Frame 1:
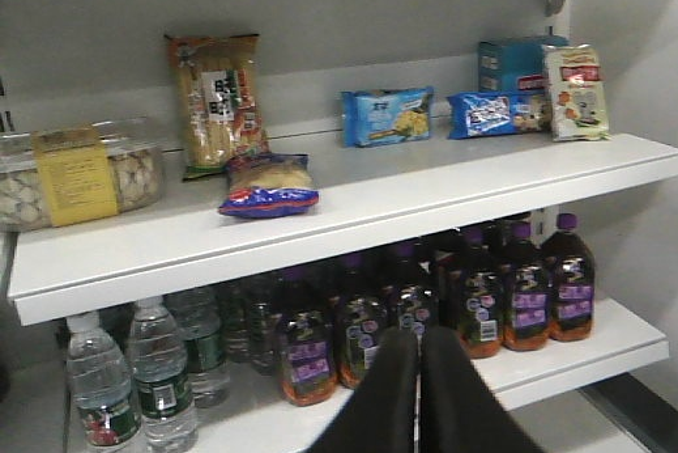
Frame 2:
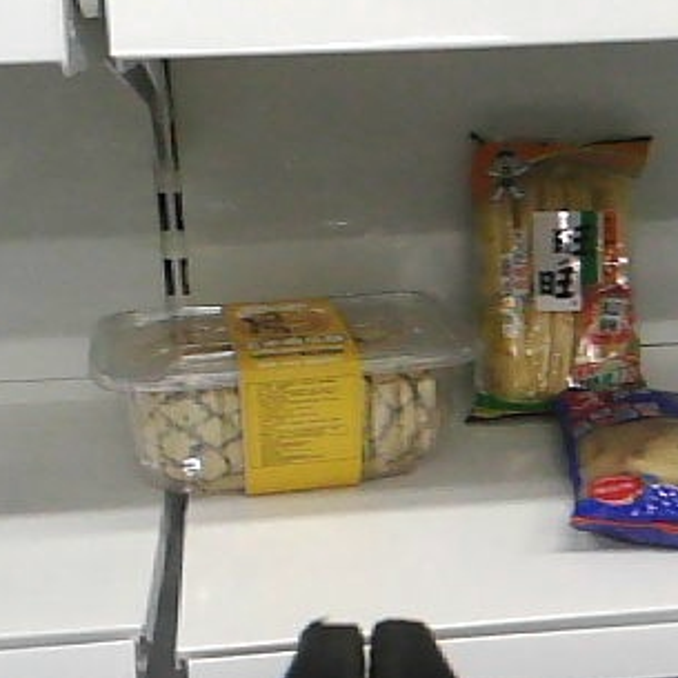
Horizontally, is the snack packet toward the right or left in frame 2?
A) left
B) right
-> B
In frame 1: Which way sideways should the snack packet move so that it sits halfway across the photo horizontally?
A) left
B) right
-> B
